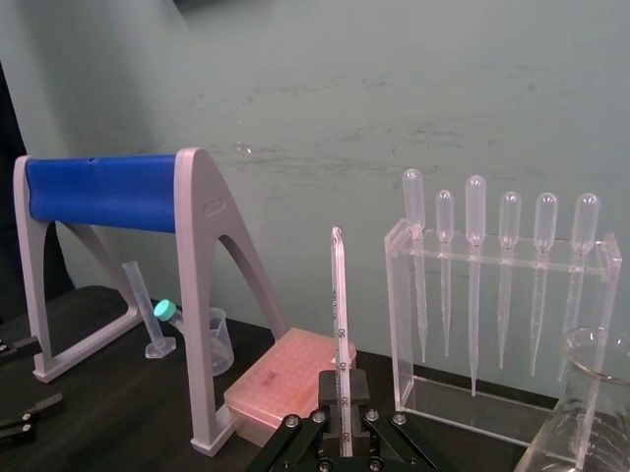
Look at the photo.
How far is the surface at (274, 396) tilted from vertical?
Approximately 89°.
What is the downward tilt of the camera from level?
Approximately 22°.
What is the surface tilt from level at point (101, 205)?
Approximately 71°.
